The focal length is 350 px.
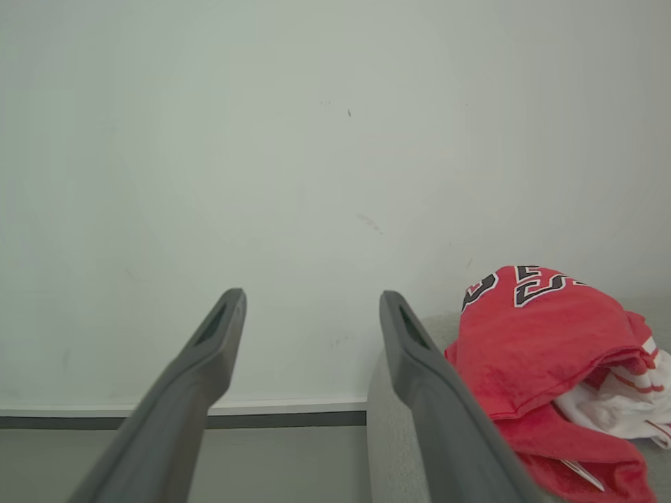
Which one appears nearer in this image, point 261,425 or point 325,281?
point 325,281

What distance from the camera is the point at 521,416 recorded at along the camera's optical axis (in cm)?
21.4

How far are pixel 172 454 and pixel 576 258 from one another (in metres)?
0.66

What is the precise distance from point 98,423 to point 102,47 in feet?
2.43

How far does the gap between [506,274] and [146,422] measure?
32.2cm

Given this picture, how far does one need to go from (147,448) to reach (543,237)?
61.9 cm

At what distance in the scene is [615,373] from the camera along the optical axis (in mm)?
211

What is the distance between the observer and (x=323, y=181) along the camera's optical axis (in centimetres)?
53.0

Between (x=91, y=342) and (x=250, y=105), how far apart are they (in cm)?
54.7

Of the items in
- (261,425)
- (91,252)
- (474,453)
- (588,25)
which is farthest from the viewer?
(261,425)

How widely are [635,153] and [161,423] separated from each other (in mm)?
668

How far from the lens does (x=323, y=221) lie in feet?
1.81

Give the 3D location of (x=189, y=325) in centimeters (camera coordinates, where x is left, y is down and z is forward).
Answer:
(27.5, 13.7, 61.7)

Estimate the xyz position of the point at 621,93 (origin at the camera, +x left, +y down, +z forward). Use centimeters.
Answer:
(-39.0, -21.6, 48.2)

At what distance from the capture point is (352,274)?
58.0 centimetres

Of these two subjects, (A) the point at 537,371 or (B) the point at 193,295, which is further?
(B) the point at 193,295

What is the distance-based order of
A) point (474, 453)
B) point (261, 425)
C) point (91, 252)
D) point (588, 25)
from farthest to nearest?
point (261, 425), point (91, 252), point (588, 25), point (474, 453)

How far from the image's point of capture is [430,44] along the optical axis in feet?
1.54

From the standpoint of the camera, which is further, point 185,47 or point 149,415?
point 185,47

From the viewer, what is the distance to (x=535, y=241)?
0.56 meters

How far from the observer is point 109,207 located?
21.47 inches

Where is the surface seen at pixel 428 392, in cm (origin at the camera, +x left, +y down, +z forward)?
(-2.0, 3.1, 7.4)

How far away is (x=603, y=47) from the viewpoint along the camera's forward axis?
46.5cm
